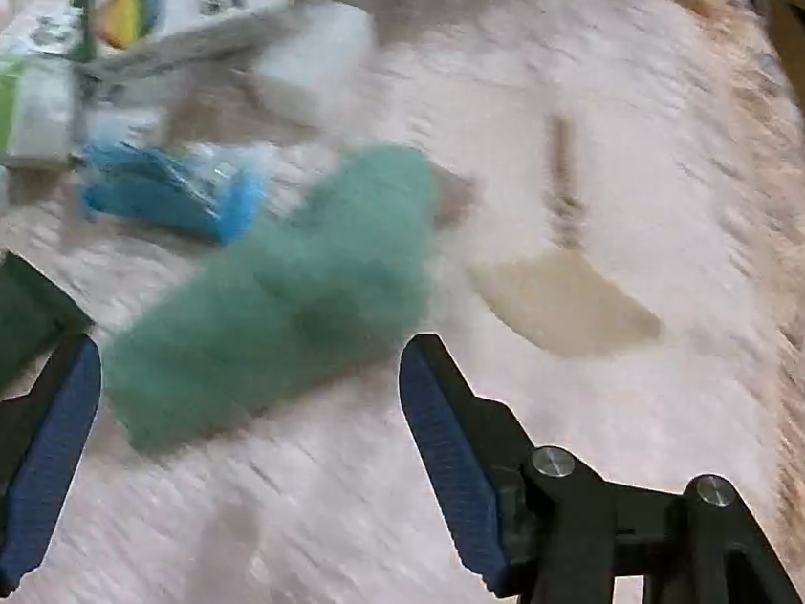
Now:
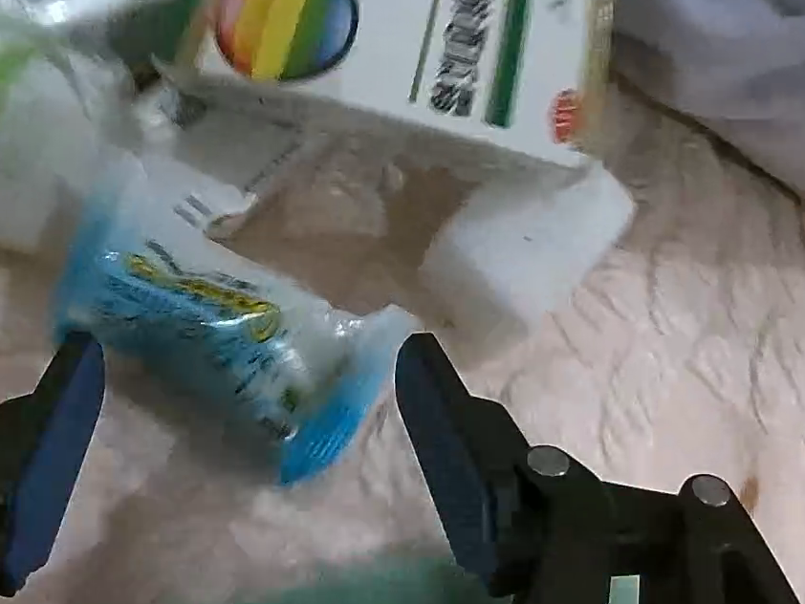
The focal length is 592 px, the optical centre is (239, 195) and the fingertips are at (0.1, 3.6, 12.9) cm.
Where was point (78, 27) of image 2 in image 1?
[44, 54]
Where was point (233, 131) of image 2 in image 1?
[139, 89]
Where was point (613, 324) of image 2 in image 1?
[400, 83]
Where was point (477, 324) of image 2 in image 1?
[299, 111]
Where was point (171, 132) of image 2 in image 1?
[109, 103]
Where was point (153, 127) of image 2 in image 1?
[100, 103]
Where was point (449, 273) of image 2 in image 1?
[274, 95]
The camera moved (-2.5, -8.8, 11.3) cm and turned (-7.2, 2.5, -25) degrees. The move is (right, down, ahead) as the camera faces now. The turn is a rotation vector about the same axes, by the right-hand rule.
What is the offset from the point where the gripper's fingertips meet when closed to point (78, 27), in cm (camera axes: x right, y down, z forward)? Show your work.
Same point in image 1: (44, 54)
Lens distortion: too large to triangulate
Depth by eye ≈ 14.8 cm
Right of the camera ≈ -4.3 cm
Down from the camera ≈ -4.4 cm
Offset = (right, down, depth) − fingertips = (-4.3, -4.4, 14.8) − (0.1, 3.6, 12.9) = (-4.4, -8.0, 1.9) cm
If I closed now, would that point be between the fingertips? no
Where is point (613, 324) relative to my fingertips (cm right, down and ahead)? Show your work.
Same point in image 1: (400, 83)
Lens distortion: too large to triangulate
Depth by eye ≈ 14.7 cm
Right of the camera ≈ 11.1 cm
Down from the camera ≈ 3.8 cm
Offset = (right, down, depth) − fingertips = (11.1, 3.8, 14.7) − (0.1, 3.6, 12.9) = (11.0, 0.2, 1.8) cm
If I closed now, would that point be between the fingertips? no
